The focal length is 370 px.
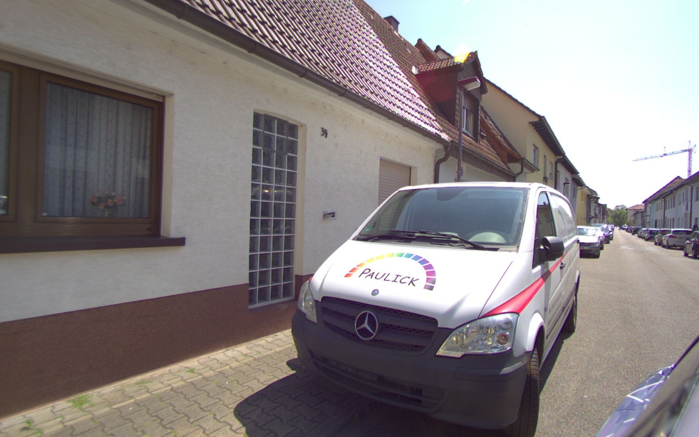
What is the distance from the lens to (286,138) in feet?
15.6

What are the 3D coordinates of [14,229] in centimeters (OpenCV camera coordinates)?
(-247, 8, 266)

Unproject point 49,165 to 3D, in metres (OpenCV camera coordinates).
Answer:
(-2.51, -0.43, 3.03)

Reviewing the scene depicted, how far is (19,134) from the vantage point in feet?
8.76

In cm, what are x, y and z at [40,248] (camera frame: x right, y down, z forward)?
(-219, 20, 256)

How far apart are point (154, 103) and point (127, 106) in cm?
29

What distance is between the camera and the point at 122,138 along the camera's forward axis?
3.52m

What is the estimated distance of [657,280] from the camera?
9.97 meters

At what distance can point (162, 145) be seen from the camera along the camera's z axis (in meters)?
3.50

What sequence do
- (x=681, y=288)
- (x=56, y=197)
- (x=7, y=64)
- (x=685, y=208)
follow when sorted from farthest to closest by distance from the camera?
(x=685, y=208) > (x=681, y=288) > (x=56, y=197) > (x=7, y=64)

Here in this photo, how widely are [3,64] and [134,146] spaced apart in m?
1.14

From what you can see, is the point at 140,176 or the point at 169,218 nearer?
the point at 169,218

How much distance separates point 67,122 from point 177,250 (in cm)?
141

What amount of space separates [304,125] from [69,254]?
302cm

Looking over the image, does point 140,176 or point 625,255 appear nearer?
point 140,176

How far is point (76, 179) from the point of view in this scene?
3.25 meters

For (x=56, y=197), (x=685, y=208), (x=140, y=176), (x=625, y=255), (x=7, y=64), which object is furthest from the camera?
(x=685, y=208)

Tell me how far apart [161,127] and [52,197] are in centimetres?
107

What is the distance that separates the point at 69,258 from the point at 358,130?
13.7 feet

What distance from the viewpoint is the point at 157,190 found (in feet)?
11.5

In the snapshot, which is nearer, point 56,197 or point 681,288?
point 56,197

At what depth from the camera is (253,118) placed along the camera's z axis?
420cm

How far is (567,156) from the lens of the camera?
83.3 ft
